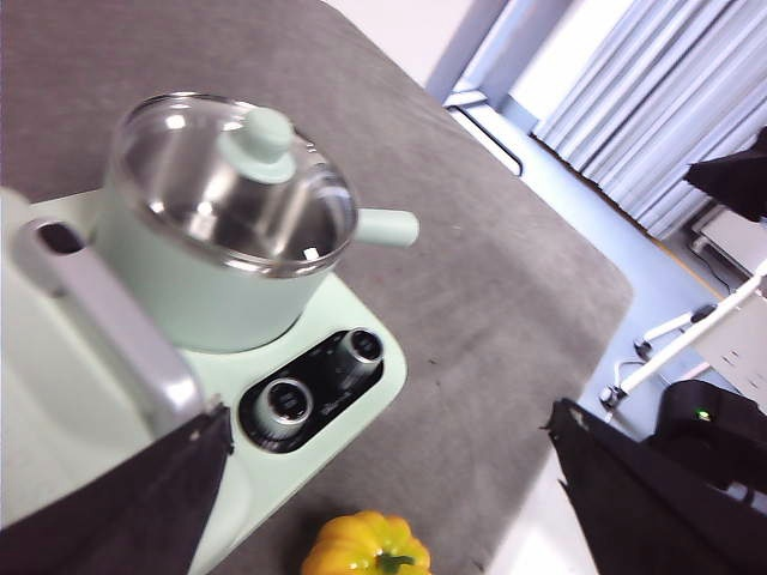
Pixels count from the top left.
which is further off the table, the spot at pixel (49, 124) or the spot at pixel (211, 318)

spot at pixel (211, 318)

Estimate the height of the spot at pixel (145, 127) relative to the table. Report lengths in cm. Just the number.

14

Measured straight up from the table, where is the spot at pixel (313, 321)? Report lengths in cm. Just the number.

5

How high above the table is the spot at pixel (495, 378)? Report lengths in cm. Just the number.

0

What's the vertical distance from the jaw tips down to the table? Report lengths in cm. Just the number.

27

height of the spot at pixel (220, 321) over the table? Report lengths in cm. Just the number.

9

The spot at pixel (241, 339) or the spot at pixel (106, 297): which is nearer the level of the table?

spot at pixel (241, 339)

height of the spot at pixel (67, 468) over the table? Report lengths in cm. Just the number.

9

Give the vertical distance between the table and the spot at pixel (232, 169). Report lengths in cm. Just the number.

16

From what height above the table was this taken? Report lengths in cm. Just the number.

37

